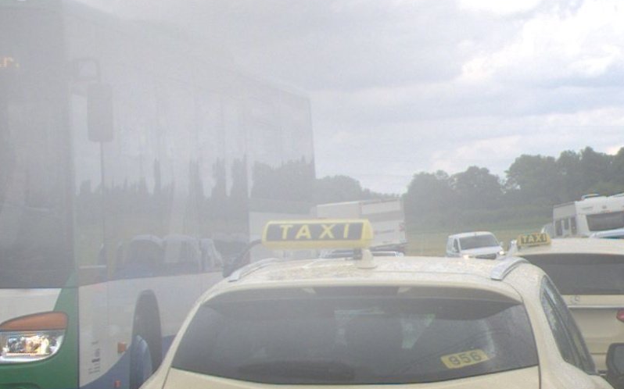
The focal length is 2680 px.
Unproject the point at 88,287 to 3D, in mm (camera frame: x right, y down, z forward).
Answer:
(-1476, 618, 17885)

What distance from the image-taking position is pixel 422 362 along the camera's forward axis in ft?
33.6

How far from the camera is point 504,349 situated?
901 cm

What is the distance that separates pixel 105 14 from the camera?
59.0ft

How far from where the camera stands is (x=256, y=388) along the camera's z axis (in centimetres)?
848

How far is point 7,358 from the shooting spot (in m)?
17.9

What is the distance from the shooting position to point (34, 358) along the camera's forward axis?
17.8 meters

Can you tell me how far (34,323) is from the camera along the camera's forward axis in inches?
699

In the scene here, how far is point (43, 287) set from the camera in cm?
1789

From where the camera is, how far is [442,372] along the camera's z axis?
1022cm
